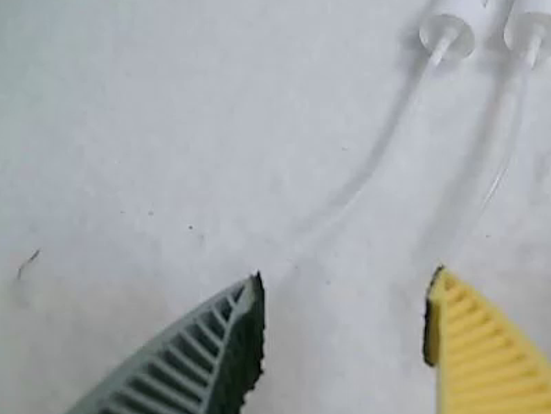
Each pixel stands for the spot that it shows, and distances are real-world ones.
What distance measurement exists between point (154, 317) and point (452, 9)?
0.544 feet

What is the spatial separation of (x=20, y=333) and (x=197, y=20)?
0.16m

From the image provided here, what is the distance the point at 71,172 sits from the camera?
268mm

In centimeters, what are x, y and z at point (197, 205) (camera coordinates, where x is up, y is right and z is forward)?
(0.1, -3.0, 24.6)

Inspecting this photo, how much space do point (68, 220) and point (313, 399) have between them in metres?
0.12

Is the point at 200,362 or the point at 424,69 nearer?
the point at 200,362

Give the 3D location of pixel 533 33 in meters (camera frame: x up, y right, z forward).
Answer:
(0.070, 0.105, 0.246)

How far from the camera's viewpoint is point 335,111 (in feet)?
0.85

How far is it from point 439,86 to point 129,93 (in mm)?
139

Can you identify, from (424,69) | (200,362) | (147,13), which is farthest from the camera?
(147,13)

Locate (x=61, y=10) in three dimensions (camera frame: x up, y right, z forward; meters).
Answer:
(0.103, -0.112, 0.330)

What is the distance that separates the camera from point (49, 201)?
0.856 ft

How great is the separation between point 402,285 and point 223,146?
0.10m

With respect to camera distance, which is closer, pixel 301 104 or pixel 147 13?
pixel 301 104

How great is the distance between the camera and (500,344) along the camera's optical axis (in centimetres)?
10.5

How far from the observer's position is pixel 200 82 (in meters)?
0.28

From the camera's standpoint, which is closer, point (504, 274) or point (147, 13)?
point (504, 274)

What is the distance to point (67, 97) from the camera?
0.29 meters

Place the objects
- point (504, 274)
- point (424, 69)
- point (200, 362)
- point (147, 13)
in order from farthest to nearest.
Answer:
point (147, 13) → point (424, 69) → point (504, 274) → point (200, 362)

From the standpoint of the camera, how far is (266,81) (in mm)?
275

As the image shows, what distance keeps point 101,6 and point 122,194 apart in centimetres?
12.5

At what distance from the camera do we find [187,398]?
0.10 metres

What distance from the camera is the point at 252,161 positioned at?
0.828 feet
